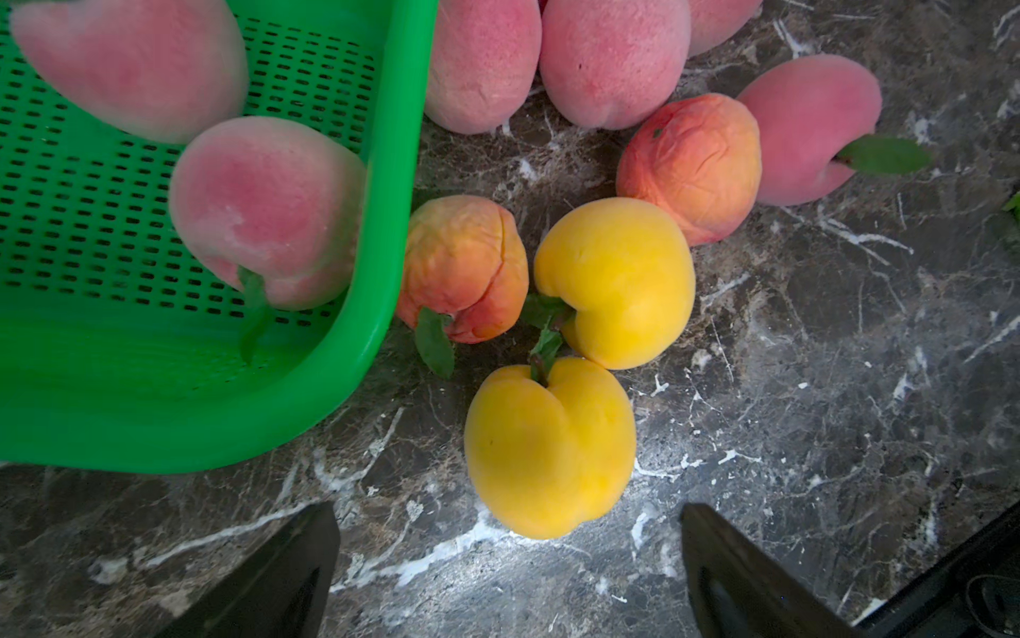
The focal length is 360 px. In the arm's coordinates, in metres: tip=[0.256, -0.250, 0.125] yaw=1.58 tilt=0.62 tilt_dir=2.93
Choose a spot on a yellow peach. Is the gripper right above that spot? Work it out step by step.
Yellow peach: at (549, 447)
Spot straight below the gripper: (487, 468)
Offset right in the picture: about 0.024 m
Offset up in the picture: about 0.008 m
Picture right, in the arm's axes = (cos(yaw), sin(yaw)) = (cos(1.58), sin(1.58)) = (-0.009, 1.000)
Picture up, in the arm's axes = (-sin(yaw), cos(yaw)) = (-1.000, -0.009)
Move = offset right * picture right + offset up * picture up = 0.024 * (-0.009, 1.000) + 0.008 * (-1.000, -0.009) = (-0.008, 0.024) m
New position = tip + move = (0.256, -0.250) + (-0.008, 0.024) = (0.248, -0.226) m
Distance to move = sqrt((-0.008)^2 + 0.024^2) = 0.025 m
Lined up (within 0.02 m)? 0.025 >= 0.02, so no
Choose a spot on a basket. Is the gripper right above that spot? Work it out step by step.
Basket: at (165, 431)
Spot straight below the gripper: (487, 468)
Offset right in the picture: about -0.100 m
Offset up in the picture: about 0.021 m
Picture right, in the arm's axes = (cos(yaw), sin(yaw)) = (cos(1.58), sin(1.58)) = (-0.009, 1.000)
Picture up, in the arm's axes = (-sin(yaw), cos(yaw)) = (-1.000, -0.009)
Move = offset right * picture right + offset up * picture up = -0.100 * (-0.009, 1.000) + 0.021 * (-1.000, -0.009) = (-0.020, -0.100) m
New position = tip + move = (0.256, -0.250) + (-0.020, -0.100) = (0.236, -0.350) m
Distance to move = sqrt((-0.020)^2 + (-0.100)^2) = 0.102 m
Lined up (within 0.02 m)? 0.102 >= 0.02, so no
